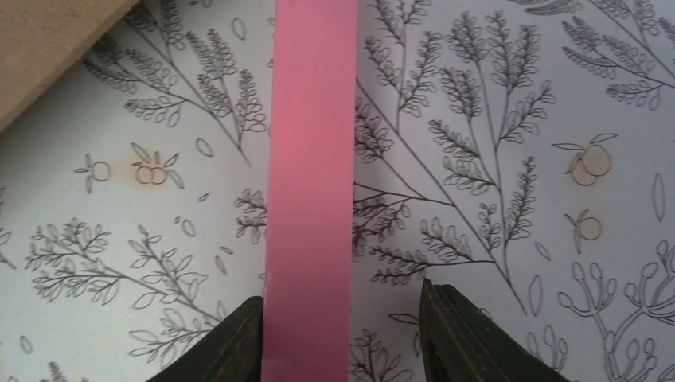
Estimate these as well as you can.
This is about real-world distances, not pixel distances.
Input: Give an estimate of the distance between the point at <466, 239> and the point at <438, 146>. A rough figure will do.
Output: 3 centimeters
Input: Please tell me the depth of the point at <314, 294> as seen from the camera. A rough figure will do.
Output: 8 centimeters
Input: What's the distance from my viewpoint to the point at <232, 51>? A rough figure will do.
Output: 10 centimeters
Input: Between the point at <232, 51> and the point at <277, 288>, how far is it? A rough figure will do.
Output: 7 centimeters
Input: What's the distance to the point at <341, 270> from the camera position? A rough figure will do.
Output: 8 centimeters
